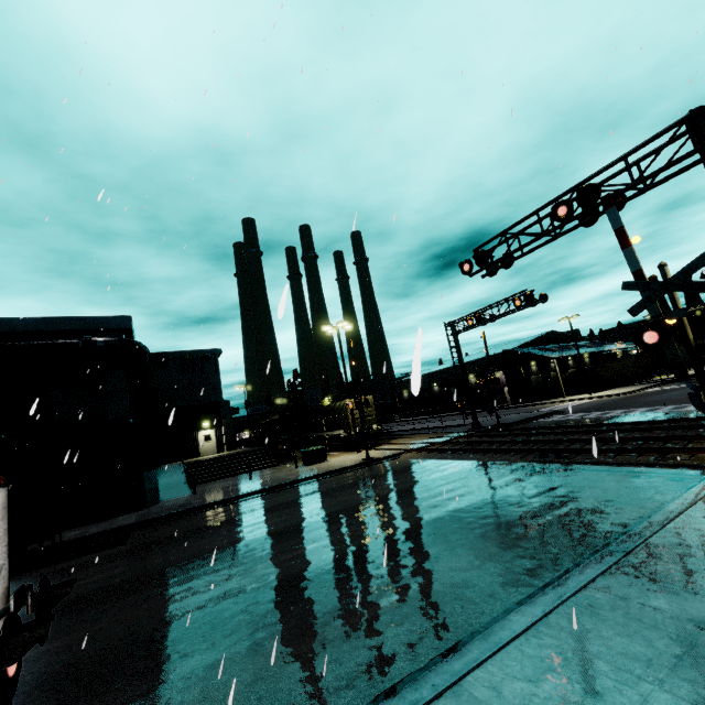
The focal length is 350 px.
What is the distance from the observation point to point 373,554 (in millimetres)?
7969

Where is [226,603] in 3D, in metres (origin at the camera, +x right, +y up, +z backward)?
(-2.48, -4.93, -6.94)

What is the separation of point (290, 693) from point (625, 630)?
397 cm

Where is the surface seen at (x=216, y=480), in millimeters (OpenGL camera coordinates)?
(-9823, -9267, -25453)

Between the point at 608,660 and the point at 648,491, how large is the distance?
6.98 meters

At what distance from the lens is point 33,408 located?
2.77 meters

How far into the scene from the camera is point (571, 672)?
139 inches

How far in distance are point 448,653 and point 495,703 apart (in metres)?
1.12

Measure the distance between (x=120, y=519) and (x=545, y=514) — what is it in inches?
715

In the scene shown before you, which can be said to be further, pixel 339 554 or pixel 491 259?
pixel 491 259

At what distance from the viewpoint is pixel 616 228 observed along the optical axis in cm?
959

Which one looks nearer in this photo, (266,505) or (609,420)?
(266,505)

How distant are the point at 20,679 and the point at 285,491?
12185mm

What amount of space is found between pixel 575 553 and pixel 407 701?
4528 mm

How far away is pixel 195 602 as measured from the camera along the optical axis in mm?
7230

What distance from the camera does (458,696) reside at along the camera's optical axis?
11.5ft

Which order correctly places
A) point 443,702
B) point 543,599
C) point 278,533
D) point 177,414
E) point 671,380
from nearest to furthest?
point 443,702, point 543,599, point 278,533, point 177,414, point 671,380

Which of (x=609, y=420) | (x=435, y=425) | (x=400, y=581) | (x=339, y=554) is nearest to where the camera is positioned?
(x=400, y=581)

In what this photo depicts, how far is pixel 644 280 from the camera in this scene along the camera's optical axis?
912cm

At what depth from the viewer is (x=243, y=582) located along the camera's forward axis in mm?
7766

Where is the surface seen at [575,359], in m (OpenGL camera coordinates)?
(37.45, -1.20, -59.19)

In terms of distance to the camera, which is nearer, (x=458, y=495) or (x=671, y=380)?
(x=458, y=495)

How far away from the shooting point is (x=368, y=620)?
5.50 m
